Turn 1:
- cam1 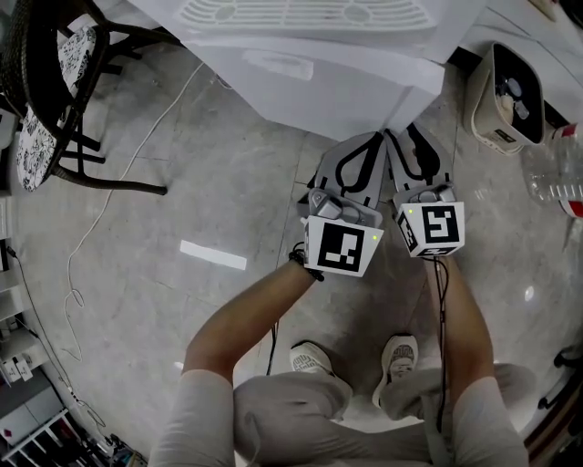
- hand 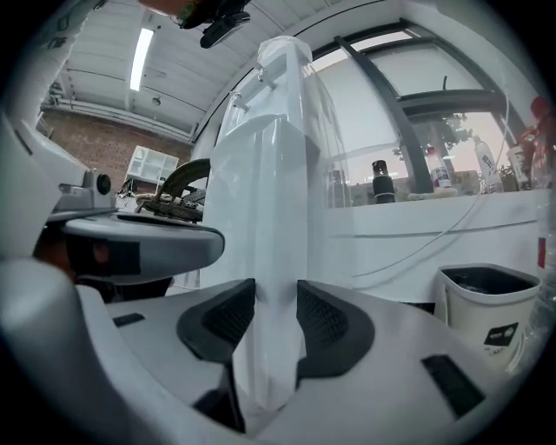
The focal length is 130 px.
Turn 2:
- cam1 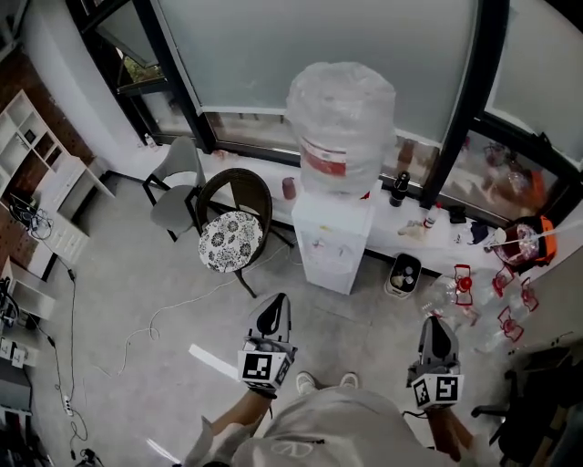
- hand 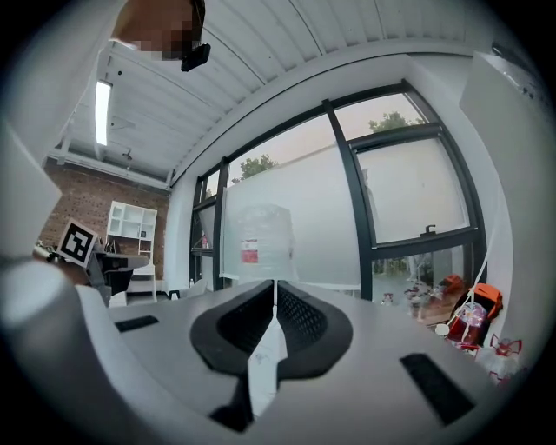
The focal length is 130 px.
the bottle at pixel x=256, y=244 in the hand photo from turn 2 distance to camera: 0.53 meters
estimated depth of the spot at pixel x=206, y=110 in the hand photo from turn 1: 2.21 meters
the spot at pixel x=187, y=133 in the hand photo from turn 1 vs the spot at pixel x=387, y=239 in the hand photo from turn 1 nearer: The spot at pixel x=387, y=239 in the hand photo from turn 1
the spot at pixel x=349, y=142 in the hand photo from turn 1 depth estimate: 0.73 meters
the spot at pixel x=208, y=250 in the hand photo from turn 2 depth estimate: 1.77 meters
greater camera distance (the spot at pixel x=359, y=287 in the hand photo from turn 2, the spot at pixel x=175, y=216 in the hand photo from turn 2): The spot at pixel x=175, y=216 in the hand photo from turn 2
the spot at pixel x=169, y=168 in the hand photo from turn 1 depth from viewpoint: 2.33 meters
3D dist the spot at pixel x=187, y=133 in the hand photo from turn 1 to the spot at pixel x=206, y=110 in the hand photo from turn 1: 0.73 meters
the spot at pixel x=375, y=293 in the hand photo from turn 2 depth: 0.72 meters
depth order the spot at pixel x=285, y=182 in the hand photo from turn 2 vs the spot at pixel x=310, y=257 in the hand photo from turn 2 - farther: The spot at pixel x=285, y=182 in the hand photo from turn 2
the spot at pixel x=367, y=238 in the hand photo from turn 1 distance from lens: 0.34 meters
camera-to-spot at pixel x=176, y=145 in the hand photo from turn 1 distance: 2.59 meters
